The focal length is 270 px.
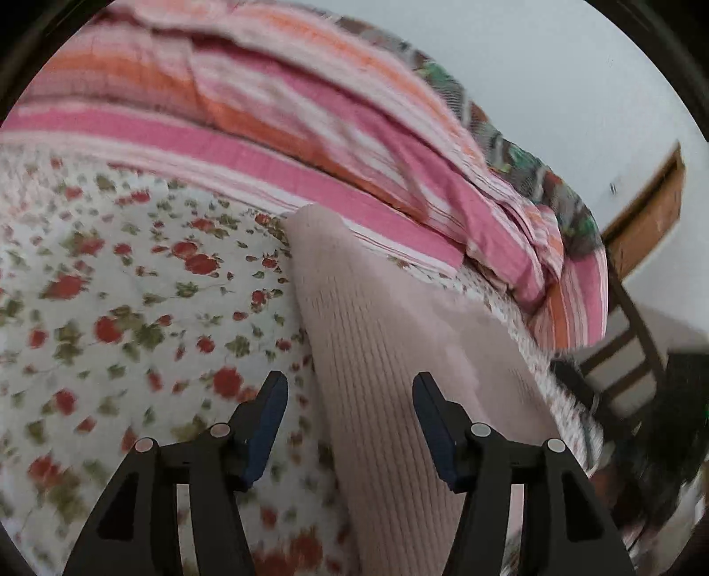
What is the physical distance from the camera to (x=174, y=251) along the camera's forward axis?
16.7 cm

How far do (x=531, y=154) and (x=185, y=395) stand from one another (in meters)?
0.768

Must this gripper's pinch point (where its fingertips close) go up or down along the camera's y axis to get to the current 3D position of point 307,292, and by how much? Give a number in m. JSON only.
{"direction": "up", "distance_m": 0.046}

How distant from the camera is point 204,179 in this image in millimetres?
224

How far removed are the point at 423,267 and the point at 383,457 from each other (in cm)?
30.5

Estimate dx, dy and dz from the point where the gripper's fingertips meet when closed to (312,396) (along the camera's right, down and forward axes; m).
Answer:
(-0.023, 0.021, 0.035)

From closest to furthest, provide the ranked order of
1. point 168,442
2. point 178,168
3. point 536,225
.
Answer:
point 168,442, point 178,168, point 536,225

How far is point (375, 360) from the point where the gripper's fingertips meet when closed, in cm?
2.3

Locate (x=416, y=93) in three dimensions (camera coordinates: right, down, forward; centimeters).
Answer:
(9.2, -29.7, 28.2)

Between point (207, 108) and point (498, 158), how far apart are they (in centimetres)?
55.6

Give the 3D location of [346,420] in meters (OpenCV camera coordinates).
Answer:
(-0.002, 0.058, 0.133)

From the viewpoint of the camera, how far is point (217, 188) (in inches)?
9.11

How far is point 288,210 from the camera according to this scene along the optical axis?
10.79 inches

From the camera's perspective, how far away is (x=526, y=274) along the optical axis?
1.647 ft

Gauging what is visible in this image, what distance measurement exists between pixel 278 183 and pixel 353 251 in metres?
0.144

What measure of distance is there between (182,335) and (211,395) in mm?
40

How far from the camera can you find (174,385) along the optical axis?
0.117 metres

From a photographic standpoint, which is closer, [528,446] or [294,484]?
[528,446]

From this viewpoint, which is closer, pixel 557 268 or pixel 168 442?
pixel 168 442

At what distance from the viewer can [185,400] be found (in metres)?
0.116

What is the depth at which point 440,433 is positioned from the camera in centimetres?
8.3

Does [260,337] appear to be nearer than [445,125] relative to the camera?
Yes

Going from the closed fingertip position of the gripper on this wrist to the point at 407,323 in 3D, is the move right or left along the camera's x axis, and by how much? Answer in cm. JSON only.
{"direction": "right", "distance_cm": 3.7}

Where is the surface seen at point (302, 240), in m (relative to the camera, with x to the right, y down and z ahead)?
(-0.039, -0.055, 0.218)

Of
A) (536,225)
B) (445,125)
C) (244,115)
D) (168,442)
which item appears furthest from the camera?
(536,225)

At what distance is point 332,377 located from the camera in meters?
0.149

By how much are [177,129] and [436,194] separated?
0.362 meters
